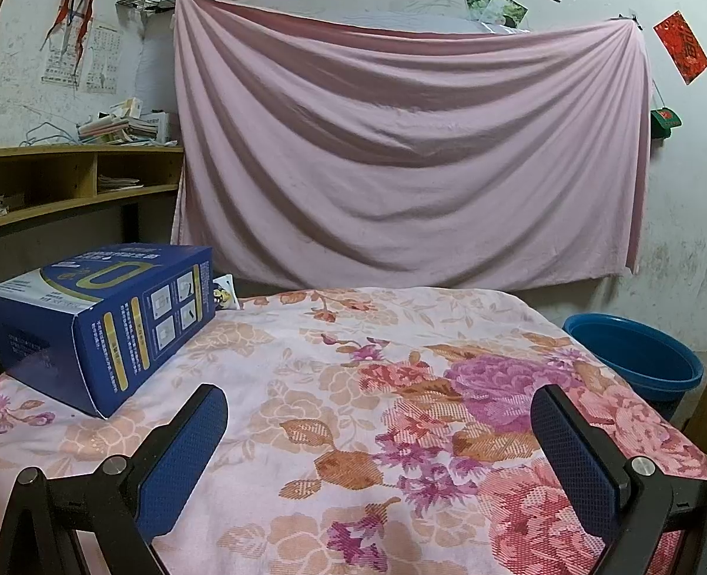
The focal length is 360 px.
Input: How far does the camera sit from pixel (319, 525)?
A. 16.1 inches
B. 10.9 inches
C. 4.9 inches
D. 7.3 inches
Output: C.
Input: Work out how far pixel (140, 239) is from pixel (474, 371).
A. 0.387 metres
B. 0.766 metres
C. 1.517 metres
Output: C.
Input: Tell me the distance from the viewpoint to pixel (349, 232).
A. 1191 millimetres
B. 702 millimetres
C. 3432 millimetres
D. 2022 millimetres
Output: A.
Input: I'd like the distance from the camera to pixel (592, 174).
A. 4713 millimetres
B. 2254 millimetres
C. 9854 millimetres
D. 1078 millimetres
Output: D.
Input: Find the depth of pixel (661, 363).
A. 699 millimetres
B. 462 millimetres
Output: B.
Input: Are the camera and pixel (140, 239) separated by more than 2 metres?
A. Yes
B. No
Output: B.
